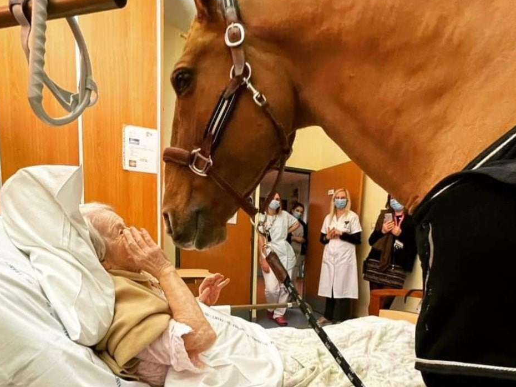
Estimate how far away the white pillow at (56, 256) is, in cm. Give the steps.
Edge pixels: (36, 165), (87, 347)
Physical size ~ 40.3 cm
Size in pixels = sqrt((87 - 36)**2 + (347 - 165)**2) = 189 px
Focal length ~ 370 px
Distance from the camera = focal length * physical size / size in pixels = 370 * 40.3 / 189 = 78.9 cm
